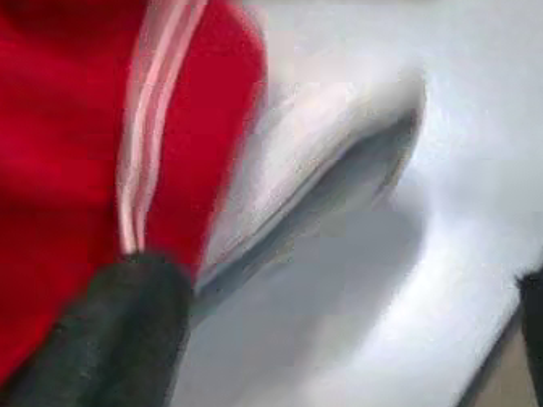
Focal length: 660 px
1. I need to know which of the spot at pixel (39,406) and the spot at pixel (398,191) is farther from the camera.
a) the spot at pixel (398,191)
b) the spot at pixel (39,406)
a)
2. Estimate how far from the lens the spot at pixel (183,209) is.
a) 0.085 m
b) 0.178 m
b)
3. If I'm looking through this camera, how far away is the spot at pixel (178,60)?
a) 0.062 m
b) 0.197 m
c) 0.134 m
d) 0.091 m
b)
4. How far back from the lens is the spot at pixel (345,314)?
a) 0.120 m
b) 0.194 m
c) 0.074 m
b)
